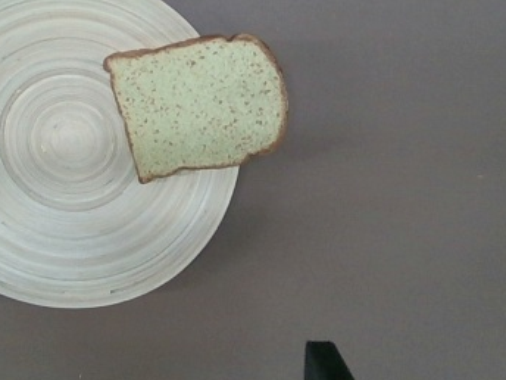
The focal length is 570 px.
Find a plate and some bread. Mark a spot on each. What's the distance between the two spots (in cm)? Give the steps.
Plate: pixel (12, 155), depth: about 52.2 cm
Bread: pixel (202, 100), depth: about 47.2 cm
Difference across the image: about 17.8 cm
Depth difference = 52.2 - 47.2 = 5.0 cm
Distance = sqrt(difference across the image^2 + depth difference^2) = sqrt(17.8^2 + 5.0^2) = 18.5 cm
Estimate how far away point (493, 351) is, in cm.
58.1
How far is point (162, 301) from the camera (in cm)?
56.3
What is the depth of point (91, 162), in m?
0.526
